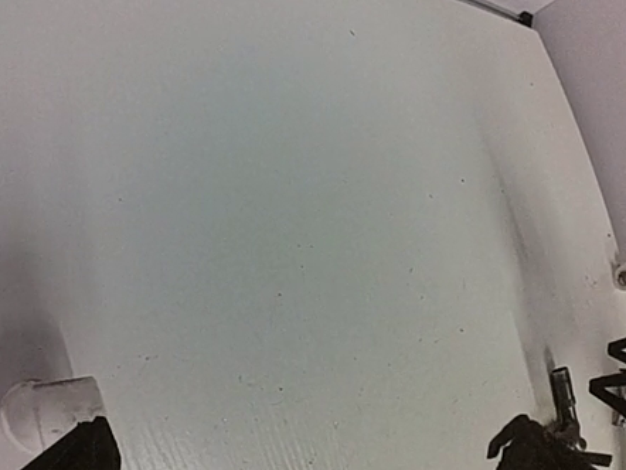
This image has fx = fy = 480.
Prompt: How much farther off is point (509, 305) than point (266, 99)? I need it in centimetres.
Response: That's about 10.1cm.

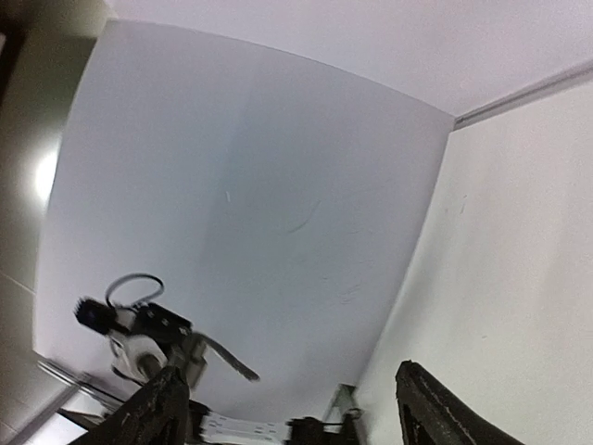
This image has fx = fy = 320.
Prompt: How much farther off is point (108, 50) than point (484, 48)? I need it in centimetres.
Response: That's about 28.9cm.

